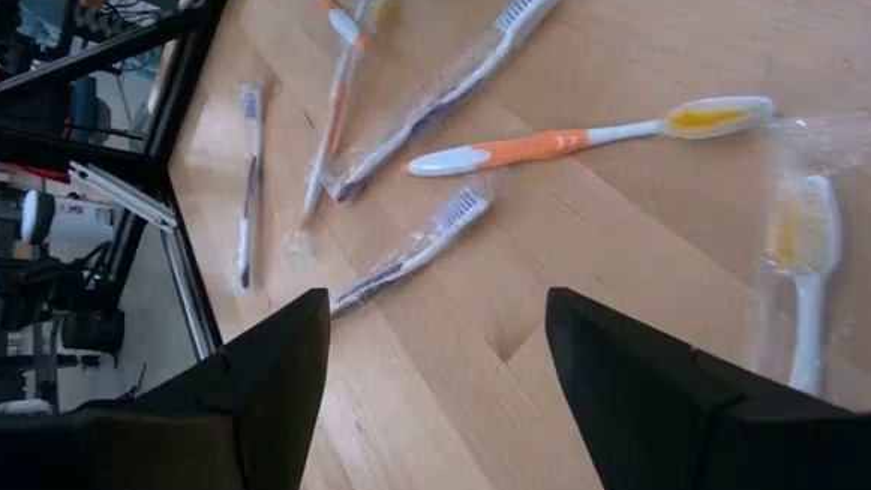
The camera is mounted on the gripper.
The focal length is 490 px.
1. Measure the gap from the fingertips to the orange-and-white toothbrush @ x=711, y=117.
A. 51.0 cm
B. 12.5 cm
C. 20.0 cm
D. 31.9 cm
B.
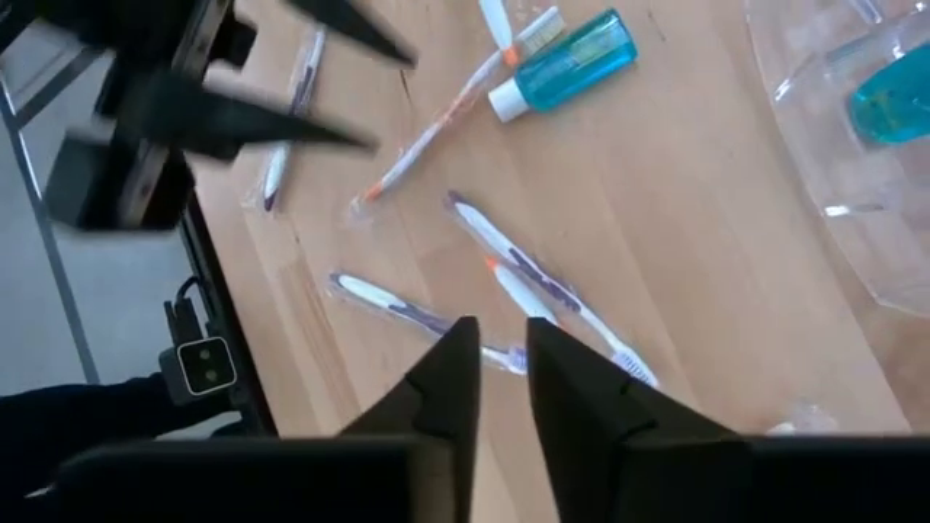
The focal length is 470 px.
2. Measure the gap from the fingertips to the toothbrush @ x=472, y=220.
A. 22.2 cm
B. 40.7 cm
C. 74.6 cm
A.
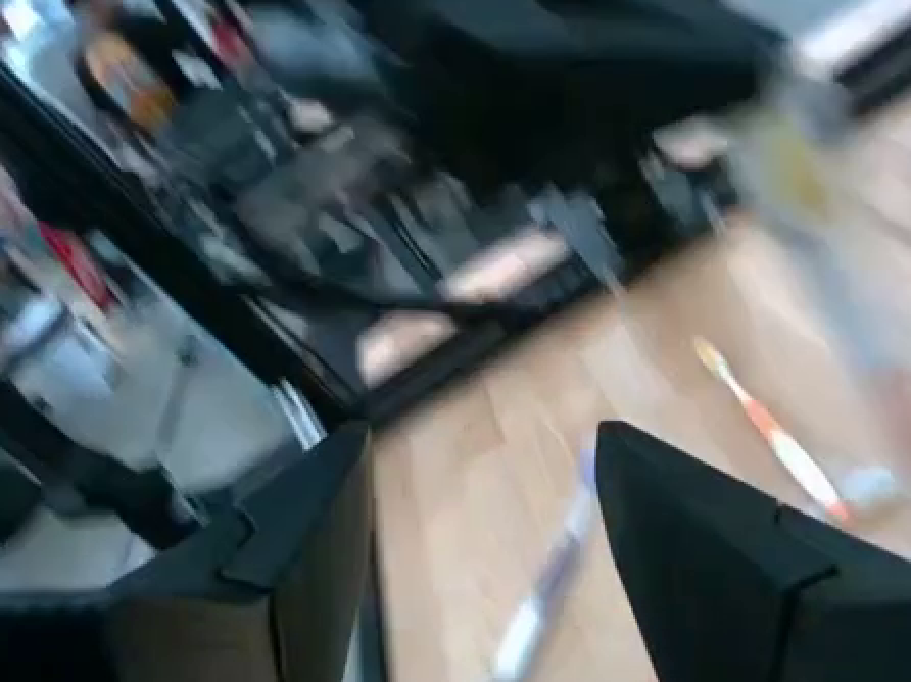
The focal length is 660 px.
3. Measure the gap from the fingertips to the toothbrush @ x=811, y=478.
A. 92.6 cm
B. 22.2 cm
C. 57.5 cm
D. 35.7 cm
D.
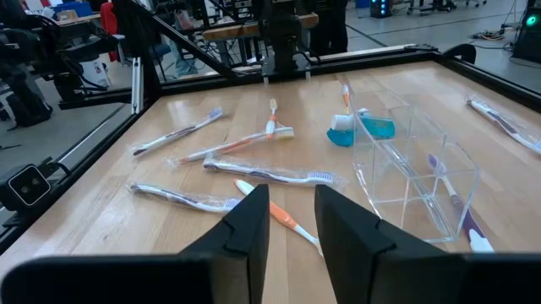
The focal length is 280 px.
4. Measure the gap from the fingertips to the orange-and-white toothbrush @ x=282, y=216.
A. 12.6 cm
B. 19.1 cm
B.
